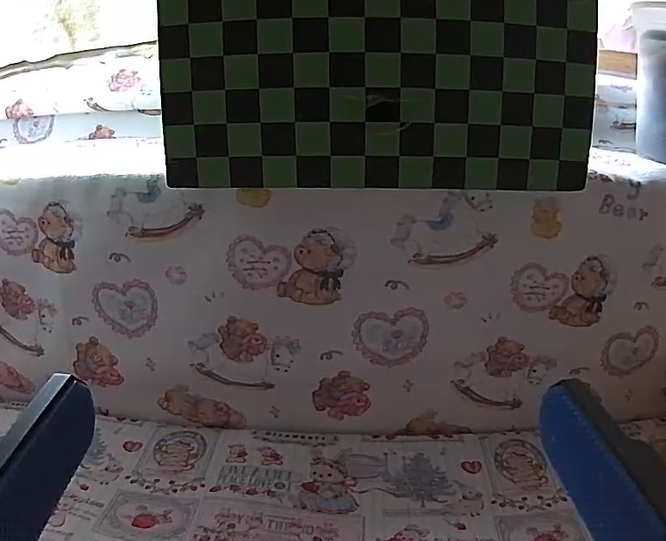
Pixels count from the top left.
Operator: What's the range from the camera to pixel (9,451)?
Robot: 0.073 m.
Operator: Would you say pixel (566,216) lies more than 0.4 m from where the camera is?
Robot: Nope.
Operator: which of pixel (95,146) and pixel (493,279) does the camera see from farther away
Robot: Pixel (95,146).
